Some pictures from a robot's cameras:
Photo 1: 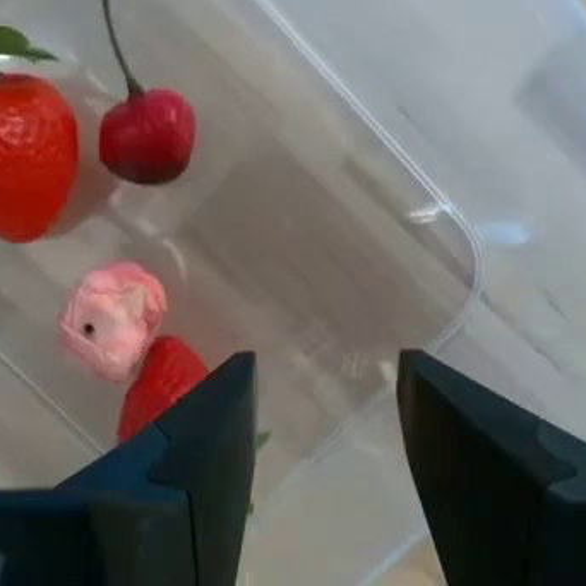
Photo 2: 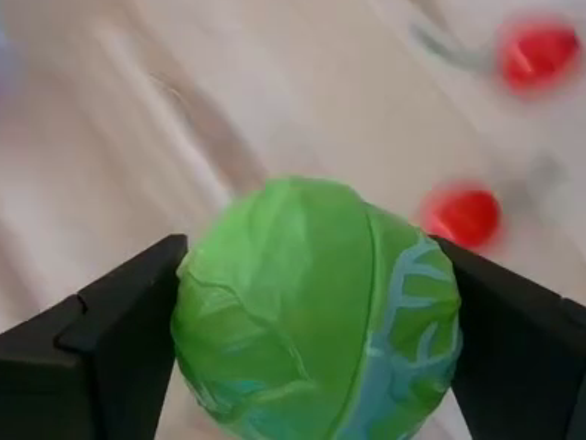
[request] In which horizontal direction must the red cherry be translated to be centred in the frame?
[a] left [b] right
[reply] [a] left
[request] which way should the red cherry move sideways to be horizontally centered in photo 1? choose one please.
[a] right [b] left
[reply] [a] right
